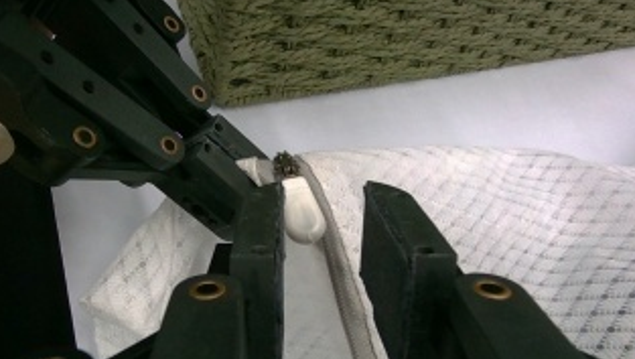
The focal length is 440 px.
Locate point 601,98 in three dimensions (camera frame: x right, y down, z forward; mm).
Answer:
(185, -53, 302)

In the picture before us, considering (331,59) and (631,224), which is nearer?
(631,224)

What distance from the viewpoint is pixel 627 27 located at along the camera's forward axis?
12.11 inches

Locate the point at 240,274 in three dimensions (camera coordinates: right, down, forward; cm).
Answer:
(-1.3, 1.5, 7.0)

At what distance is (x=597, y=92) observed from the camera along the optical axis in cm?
30.4

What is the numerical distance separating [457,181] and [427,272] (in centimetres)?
11.5

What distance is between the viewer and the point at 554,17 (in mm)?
262

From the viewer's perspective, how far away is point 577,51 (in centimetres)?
31.0

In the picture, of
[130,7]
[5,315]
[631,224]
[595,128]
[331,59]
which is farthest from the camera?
[595,128]

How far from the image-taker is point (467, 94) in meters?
0.271

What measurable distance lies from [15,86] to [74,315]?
106 millimetres

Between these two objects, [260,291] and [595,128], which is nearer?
[260,291]

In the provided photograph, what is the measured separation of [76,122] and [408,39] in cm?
17.6

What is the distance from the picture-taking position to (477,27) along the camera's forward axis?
0.798 ft

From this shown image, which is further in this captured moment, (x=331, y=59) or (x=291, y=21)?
(x=331, y=59)

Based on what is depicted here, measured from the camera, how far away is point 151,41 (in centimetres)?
11.9

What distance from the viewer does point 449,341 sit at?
0.240 feet

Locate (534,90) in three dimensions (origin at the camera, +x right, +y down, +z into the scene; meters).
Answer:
(0.136, -0.056, 0.289)

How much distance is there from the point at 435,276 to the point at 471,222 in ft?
0.368

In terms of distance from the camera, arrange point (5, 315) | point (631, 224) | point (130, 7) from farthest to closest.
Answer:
point (631, 224)
point (5, 315)
point (130, 7)

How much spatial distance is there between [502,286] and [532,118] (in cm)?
23.3

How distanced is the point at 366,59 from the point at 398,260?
0.171 metres

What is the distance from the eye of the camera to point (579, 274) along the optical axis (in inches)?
6.70
